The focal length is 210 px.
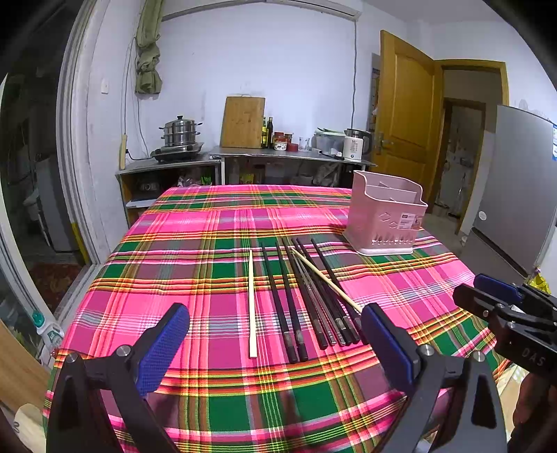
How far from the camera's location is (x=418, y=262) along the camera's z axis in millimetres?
364

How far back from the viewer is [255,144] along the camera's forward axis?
1.562 metres

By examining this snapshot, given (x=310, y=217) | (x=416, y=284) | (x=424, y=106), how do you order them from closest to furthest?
1. (x=416, y=284)
2. (x=310, y=217)
3. (x=424, y=106)

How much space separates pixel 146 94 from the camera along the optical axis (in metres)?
1.203

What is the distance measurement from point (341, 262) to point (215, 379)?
0.882 feet

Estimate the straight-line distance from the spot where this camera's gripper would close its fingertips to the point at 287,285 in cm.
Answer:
17.2

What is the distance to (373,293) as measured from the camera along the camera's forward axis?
290 mm

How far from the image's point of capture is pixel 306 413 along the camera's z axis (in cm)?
15.1

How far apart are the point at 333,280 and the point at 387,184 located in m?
0.260

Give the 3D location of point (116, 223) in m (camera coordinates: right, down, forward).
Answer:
(-1.106, -0.135, 1.175)

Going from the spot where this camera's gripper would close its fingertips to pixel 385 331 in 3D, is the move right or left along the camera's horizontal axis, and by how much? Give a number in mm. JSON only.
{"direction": "right", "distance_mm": 47}

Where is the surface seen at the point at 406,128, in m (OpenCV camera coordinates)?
(1.110, -0.975, 1.377)

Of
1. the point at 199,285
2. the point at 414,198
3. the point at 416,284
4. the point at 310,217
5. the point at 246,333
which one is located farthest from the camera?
the point at 310,217

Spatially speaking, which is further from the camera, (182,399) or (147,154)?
(147,154)

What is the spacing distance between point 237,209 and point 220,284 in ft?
0.868

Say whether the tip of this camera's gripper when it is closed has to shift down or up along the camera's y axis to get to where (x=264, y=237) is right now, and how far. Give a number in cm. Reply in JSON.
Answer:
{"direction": "up", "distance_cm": 4.7}

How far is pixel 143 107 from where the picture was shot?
1.258 meters

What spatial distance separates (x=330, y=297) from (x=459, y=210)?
4.186m

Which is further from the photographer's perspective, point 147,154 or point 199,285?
point 147,154

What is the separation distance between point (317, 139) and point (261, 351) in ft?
5.691

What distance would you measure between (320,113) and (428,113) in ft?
3.435

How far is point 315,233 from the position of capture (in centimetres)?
43.7

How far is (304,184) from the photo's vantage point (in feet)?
5.732

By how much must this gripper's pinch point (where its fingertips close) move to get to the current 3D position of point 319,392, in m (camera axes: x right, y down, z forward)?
(0.042, 0.111, 0.040)

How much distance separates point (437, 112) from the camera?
1.309 metres

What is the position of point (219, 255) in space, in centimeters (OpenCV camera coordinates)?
(-9.6, 2.0, 35.0)

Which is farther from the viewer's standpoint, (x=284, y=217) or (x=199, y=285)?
(x=284, y=217)
